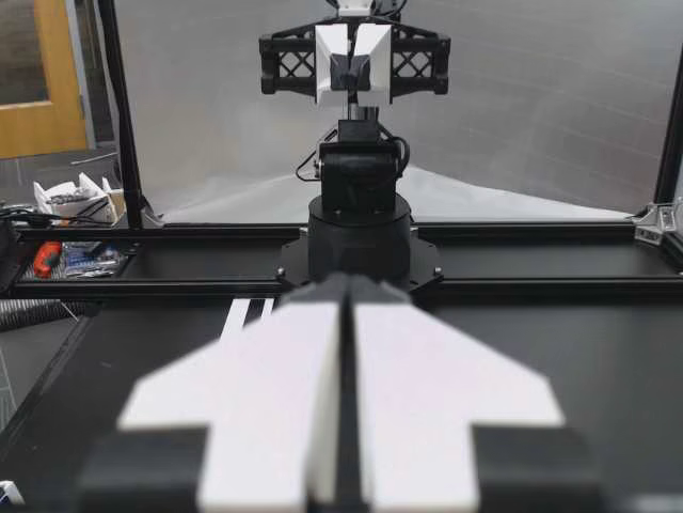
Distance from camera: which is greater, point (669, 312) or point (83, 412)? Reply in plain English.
For point (669, 312) versus point (83, 412), the deeper object is point (669, 312).

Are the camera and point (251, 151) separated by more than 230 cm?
no

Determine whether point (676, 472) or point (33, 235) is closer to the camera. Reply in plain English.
Between point (676, 472) and point (33, 235), the one closer to the camera is point (676, 472).

